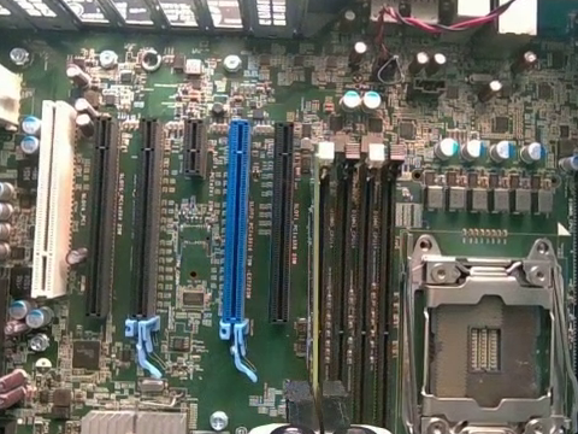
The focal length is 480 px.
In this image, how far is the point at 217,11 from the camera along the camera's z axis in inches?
8.02

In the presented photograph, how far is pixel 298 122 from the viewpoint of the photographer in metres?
0.22

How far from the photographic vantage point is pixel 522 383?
8.56 inches

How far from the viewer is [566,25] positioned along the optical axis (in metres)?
0.23

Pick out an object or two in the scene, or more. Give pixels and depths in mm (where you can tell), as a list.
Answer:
- ram [316,277]
- silver processor socket [487,340]: 218 mm

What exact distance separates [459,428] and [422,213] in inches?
3.91

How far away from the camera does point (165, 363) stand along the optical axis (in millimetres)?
217

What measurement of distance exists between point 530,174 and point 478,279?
0.06 meters

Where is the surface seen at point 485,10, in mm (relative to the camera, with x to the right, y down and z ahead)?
(84, -88, 199)

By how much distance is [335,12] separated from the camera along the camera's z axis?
8.99 inches

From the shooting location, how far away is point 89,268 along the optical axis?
0.687 ft

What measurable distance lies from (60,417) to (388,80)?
0.709 ft

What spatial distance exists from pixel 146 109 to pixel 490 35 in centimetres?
15.9

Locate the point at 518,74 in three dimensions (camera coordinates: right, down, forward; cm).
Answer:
(11.1, -6.9, 22.6)

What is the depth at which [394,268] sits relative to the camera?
8.66 inches
